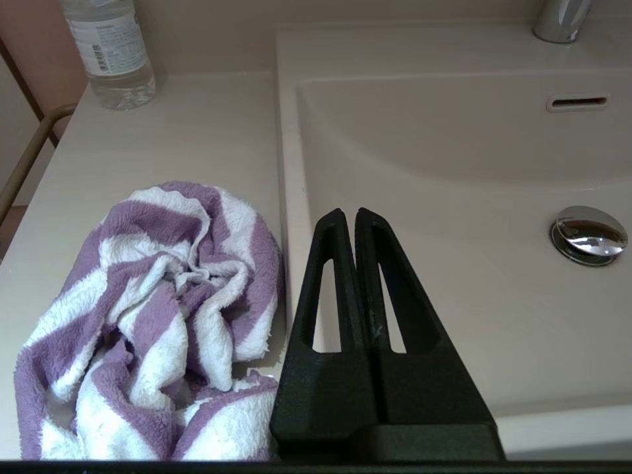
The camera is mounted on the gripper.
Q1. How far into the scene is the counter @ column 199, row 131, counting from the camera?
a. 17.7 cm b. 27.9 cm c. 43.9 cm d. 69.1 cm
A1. c

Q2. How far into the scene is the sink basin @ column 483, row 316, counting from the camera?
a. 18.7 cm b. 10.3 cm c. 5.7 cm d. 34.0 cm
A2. d

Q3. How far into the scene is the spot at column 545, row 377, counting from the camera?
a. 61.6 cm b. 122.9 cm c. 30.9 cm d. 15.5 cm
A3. c

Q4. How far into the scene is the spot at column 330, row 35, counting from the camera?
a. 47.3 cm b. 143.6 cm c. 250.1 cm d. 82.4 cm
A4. a

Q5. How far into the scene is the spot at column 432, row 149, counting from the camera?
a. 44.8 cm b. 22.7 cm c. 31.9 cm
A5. a

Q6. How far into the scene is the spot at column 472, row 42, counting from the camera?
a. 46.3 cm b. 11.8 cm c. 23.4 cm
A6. a

